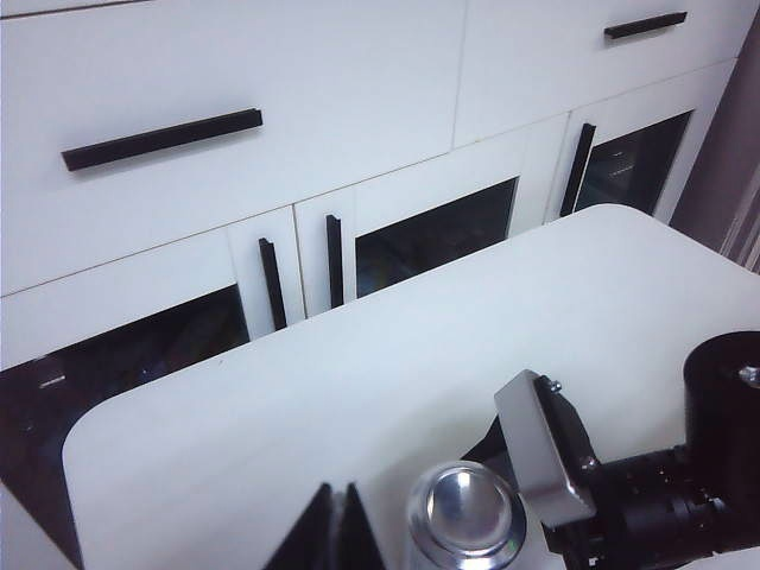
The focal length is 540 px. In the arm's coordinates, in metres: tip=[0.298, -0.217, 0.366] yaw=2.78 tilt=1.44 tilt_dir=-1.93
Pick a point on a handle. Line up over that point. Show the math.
Handle: pixel (101, 153)
Going straight down, the gripper lands: below the picture
Error right in the picture ≈ -0.196 m
Error up in the picture ≈ 0.303 m
Picture right, in the arm's axes = (cos(yaw), sin(yaw)) = (cos(2.78), sin(2.78)) = (-0.935, 0.354)
Picture up, in the arm's axes = (-sin(yaw), cos(yaw)) = (-0.354, -0.935)
Move = error right × picture right + error up × picture up = -0.196 × (-0.935, 0.354) + 0.303 × (-0.354, -0.935) = (0.076, -0.353) m
Goal = tip + move = (0.298, -0.217) + (0.076, -0.353) = (0.374, -0.570) m
Length of the move = √(0.076² + (-0.353)²) = 0.361 m
Lined up before the move (within 0.02 m)? 0.361 ≥ 0.02, so no
